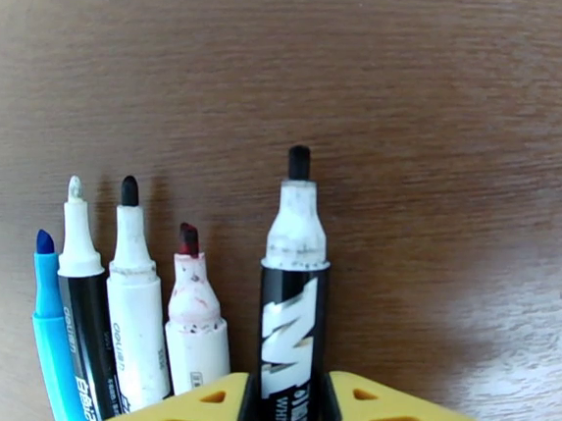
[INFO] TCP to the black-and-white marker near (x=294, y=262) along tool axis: 0.007 m.
